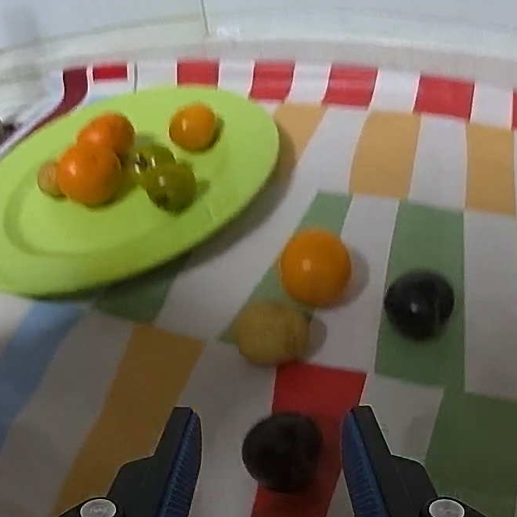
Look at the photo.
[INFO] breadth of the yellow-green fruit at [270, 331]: 3cm
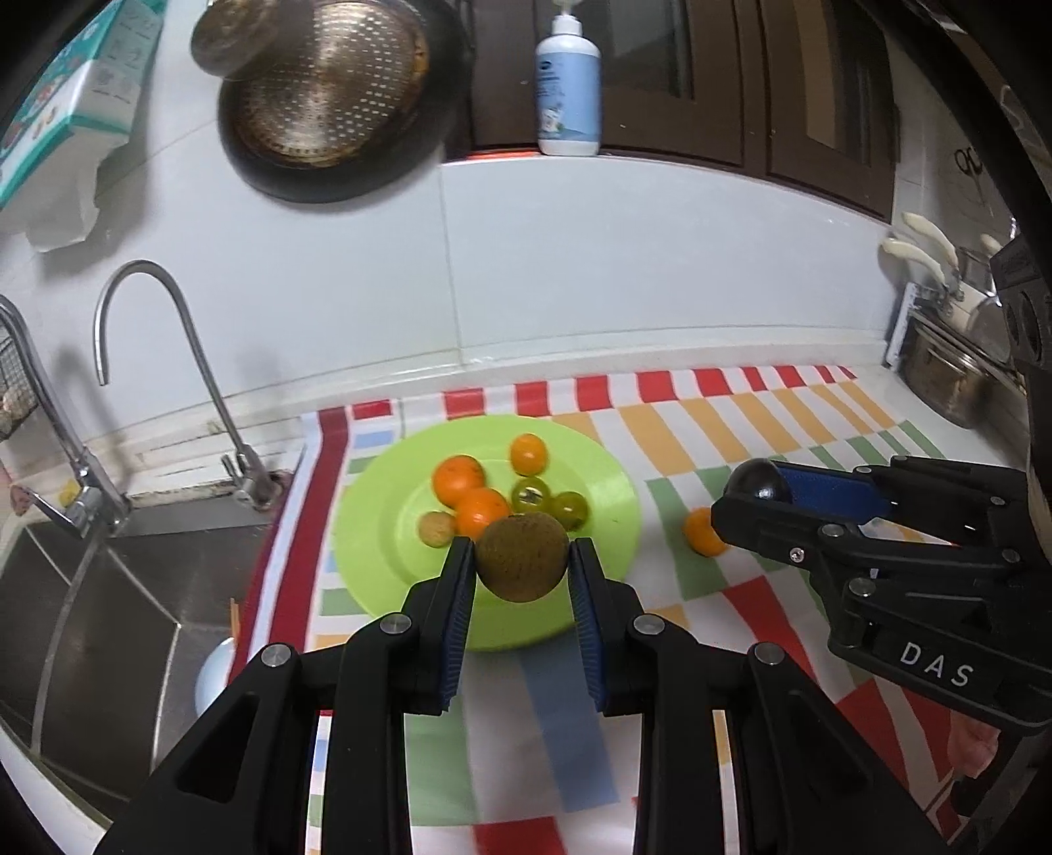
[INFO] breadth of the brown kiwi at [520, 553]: 3cm
